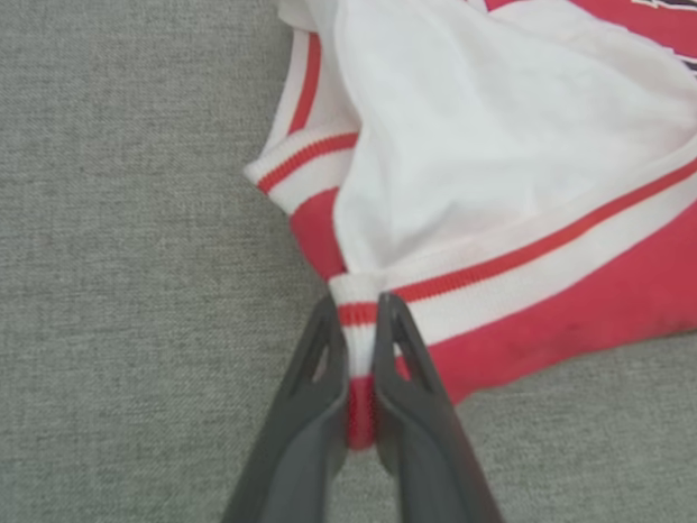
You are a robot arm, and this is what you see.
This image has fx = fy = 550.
camera-to-spot at (203,217) distance ... 147 mm
the spot at (25,8) distance from the spot at (203,217) ... 91 mm
the spot at (25,8) depth value ... 166 mm
the spot at (64,10) → the spot at (679,177) length ... 193 mm
